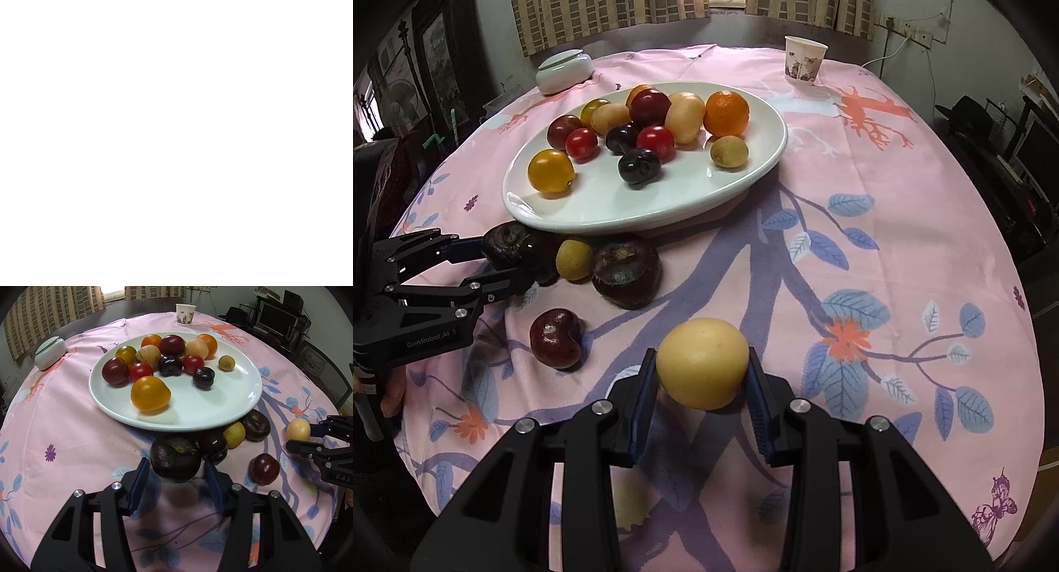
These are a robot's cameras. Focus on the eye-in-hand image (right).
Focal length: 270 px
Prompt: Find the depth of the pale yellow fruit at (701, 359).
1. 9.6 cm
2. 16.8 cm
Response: 1

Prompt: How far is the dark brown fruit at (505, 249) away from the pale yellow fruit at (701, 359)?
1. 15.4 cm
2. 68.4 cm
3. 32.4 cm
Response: 1

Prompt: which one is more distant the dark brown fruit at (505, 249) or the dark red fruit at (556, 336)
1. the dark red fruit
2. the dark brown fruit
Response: 2

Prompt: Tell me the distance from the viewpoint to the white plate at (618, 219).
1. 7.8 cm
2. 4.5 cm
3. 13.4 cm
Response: 3

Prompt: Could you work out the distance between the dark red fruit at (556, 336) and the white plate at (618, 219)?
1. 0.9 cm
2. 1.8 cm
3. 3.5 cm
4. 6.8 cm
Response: 4

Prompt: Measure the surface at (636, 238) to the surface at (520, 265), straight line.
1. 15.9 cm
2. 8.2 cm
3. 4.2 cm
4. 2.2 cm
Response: 2

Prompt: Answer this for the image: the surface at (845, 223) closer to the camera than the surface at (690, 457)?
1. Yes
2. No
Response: 2

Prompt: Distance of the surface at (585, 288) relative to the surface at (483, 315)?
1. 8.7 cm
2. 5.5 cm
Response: 1

